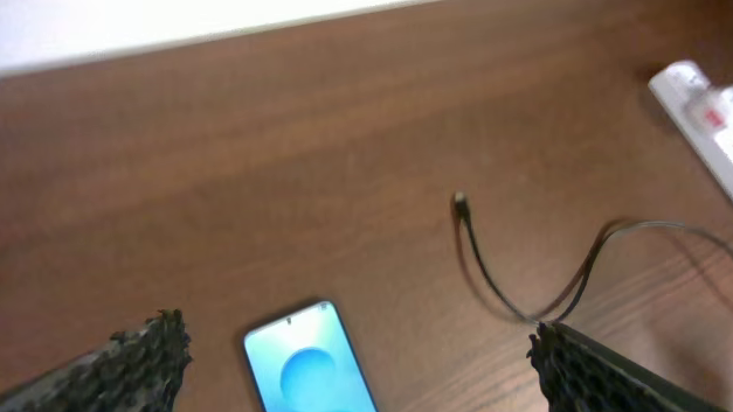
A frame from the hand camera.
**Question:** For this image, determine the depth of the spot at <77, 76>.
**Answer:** 33.5 centimeters.

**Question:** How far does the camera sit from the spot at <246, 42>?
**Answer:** 38.6 centimeters.

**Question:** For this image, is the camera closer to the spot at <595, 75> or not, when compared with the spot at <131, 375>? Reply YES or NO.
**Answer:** NO.

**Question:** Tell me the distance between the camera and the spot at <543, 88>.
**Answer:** 45.5 centimeters.

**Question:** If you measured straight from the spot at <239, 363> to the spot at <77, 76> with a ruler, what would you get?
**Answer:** 28.9 centimeters.

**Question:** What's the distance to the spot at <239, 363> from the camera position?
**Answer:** 28.2 centimeters.

